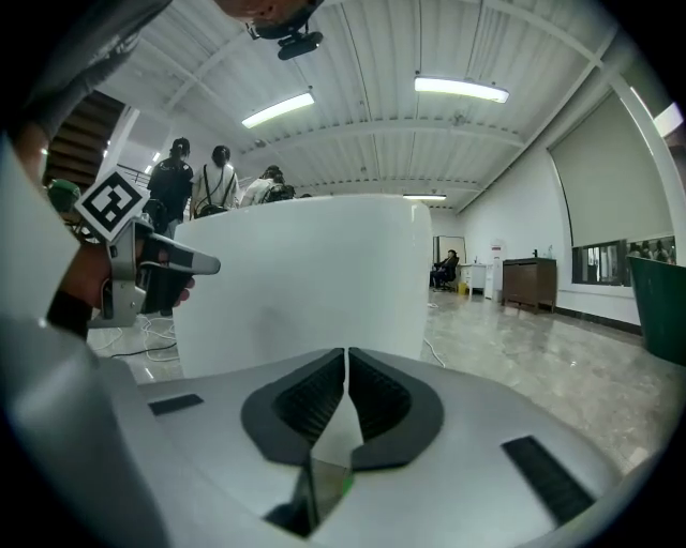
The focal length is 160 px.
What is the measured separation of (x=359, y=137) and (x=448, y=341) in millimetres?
3416

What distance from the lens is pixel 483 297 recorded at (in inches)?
122.72

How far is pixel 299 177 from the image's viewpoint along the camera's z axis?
13.303ft

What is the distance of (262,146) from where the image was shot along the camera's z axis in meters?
2.304

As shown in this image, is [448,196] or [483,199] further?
[448,196]

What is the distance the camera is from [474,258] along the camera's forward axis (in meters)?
3.911

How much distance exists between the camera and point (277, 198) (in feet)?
4.566

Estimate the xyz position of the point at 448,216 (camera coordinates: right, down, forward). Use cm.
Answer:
(336.4, -168.9, 447.8)

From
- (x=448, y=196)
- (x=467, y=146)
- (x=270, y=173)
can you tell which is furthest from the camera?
(x=448, y=196)

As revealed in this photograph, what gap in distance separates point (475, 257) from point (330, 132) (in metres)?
4.771

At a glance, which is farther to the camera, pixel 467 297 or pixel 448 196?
pixel 448 196

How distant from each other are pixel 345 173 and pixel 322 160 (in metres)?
0.781

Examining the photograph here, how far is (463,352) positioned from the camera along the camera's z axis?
2.605ft

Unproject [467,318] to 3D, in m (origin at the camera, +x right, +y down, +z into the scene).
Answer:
(1.421, 0.558, 1.528)

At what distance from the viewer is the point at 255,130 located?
2.232 meters

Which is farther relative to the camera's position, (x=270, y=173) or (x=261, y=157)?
(x=261, y=157)

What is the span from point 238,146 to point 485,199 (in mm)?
6063

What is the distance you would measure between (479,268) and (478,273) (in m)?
0.139

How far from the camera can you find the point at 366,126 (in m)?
2.129

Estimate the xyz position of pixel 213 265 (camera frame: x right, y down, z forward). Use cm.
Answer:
(-18.6, -0.5, 19.7)

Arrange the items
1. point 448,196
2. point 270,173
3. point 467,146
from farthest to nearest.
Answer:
point 448,196 > point 467,146 > point 270,173

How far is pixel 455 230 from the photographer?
442.0cm

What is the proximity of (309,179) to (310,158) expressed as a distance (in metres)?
0.936
